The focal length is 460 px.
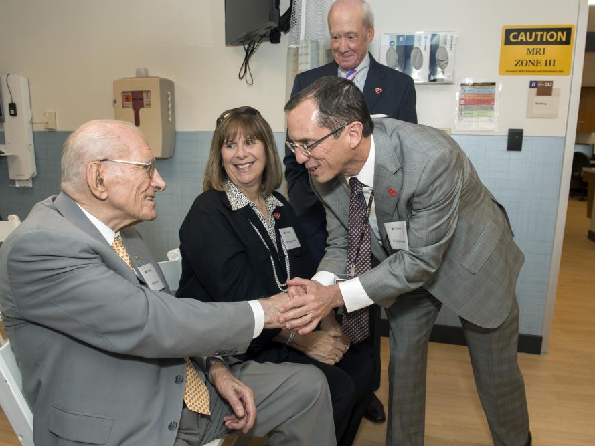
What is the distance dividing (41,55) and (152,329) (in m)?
3.59

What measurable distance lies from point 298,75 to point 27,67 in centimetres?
264

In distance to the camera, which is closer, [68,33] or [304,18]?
[304,18]

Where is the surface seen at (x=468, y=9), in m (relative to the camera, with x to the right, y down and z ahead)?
(1.03, -1.28, 2.78)

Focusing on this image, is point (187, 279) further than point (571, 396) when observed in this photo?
No

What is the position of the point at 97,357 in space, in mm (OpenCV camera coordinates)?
(-488, 328, 1116)

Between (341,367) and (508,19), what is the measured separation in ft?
7.52

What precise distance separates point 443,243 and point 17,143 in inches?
151

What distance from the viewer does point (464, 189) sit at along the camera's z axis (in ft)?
5.16

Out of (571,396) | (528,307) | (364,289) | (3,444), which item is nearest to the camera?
(364,289)

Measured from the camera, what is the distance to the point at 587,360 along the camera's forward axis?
294 cm

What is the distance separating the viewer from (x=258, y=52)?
3193 mm

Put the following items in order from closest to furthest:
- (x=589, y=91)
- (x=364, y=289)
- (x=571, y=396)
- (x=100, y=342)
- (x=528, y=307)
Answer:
(x=100, y=342)
(x=364, y=289)
(x=571, y=396)
(x=528, y=307)
(x=589, y=91)

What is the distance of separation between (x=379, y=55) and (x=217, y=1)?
3.99 ft

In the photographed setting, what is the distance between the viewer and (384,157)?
1482 mm

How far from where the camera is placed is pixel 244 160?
6.04 ft

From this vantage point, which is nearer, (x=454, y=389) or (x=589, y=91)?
(x=454, y=389)

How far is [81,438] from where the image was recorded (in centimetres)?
108

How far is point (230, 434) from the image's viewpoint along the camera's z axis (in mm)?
1419

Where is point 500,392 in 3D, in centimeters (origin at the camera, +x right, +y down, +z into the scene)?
(78, 65, 177)

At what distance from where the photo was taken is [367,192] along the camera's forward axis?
165 cm

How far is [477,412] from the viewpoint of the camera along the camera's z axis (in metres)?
2.39

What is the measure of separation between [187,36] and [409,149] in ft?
8.10
